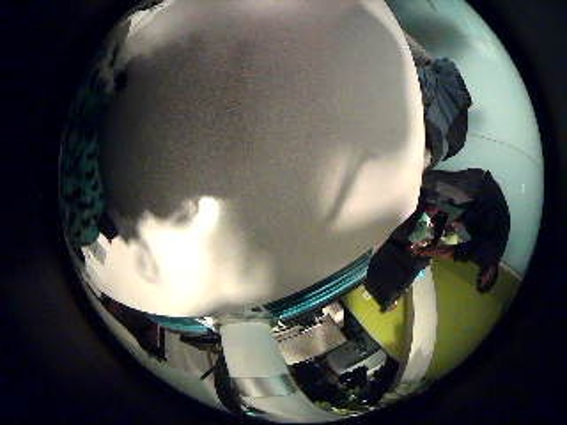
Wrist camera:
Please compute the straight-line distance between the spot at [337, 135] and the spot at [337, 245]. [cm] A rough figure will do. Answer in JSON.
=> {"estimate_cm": 11}
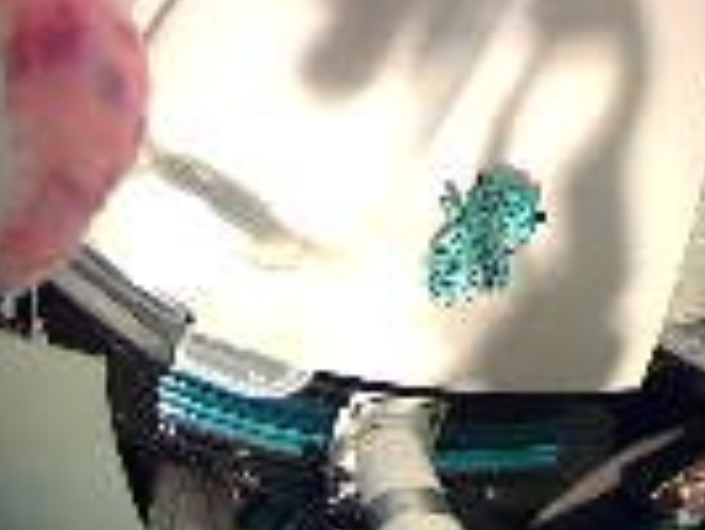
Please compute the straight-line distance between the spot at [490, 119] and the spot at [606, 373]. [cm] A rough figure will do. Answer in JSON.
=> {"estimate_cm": 45}
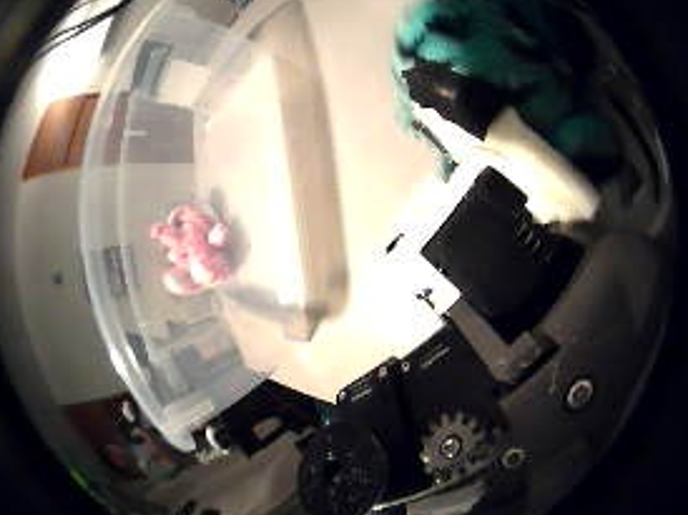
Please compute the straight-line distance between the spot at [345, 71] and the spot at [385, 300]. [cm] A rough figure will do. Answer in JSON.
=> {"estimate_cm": 22}
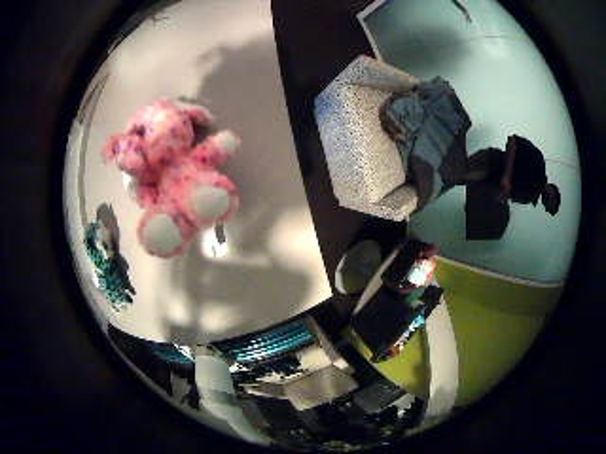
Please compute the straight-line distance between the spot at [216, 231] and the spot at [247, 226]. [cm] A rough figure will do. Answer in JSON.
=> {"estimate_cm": 4}
